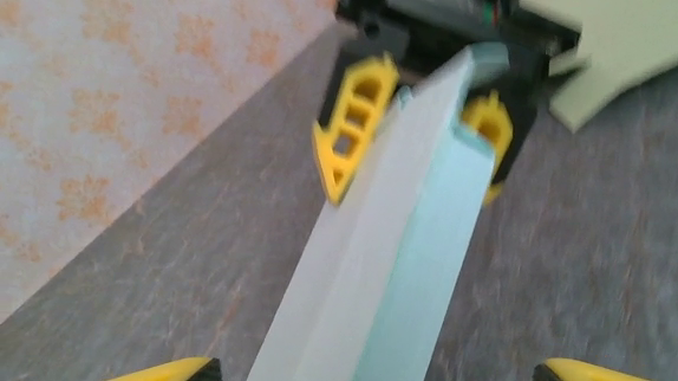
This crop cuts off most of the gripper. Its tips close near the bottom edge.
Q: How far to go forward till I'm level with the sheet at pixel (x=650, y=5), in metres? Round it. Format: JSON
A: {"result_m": 0.34}
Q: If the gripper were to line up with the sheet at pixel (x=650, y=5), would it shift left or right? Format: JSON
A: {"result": "right"}
